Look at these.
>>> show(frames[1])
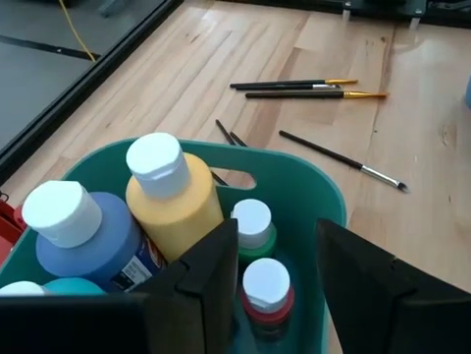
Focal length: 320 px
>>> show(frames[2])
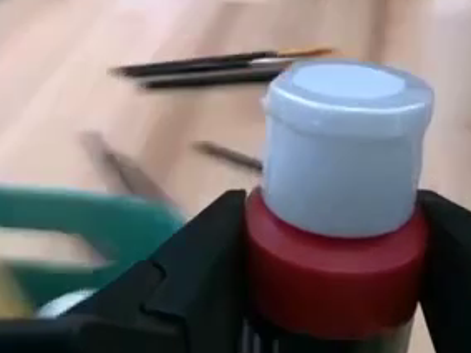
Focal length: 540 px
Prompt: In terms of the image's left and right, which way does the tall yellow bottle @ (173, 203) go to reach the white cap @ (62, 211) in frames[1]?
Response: left

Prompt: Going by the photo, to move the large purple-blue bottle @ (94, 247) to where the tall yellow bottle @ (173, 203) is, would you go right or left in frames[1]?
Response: right

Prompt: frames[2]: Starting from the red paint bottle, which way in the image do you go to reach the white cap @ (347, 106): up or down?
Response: up

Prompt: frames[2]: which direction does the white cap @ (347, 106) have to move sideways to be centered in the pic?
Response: left

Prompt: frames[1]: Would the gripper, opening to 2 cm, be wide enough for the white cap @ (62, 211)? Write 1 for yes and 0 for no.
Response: 0

